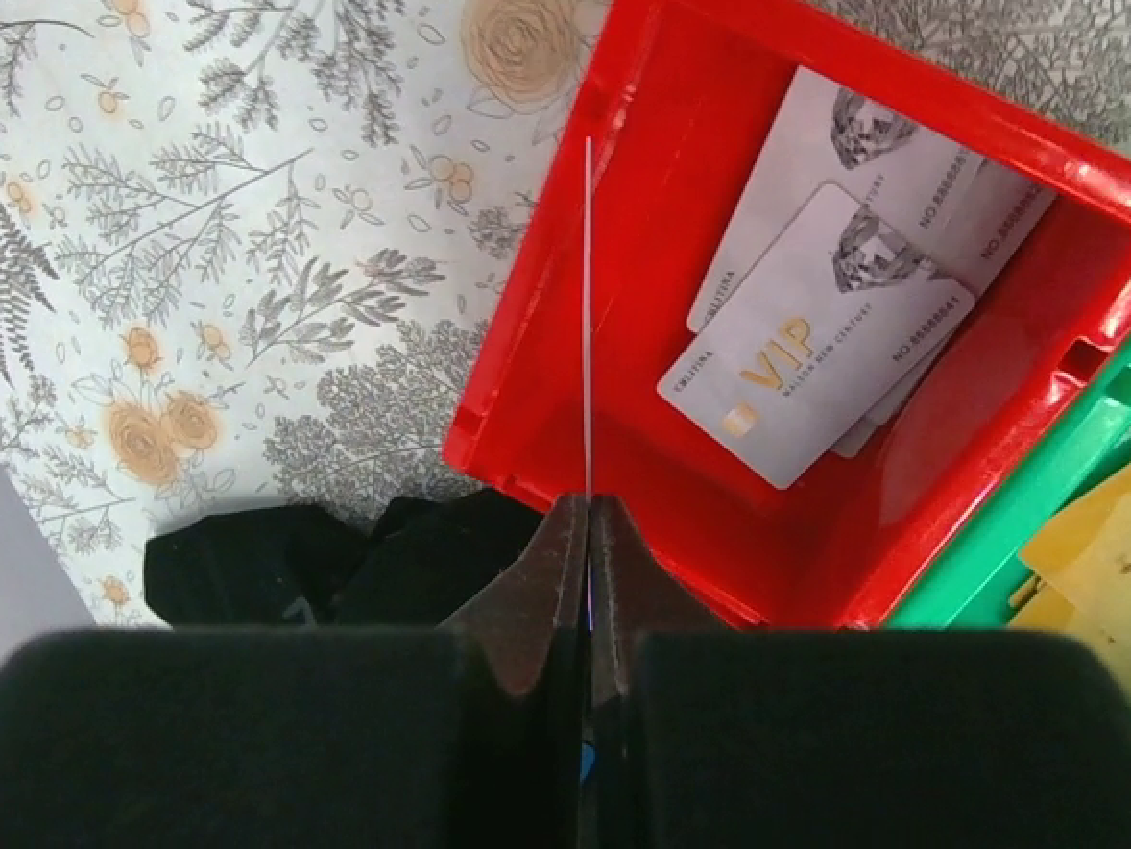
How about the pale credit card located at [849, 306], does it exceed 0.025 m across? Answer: yes
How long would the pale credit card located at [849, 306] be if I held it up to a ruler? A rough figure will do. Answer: approx. 0.09 m
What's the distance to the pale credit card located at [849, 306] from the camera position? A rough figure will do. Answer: approx. 0.24 m
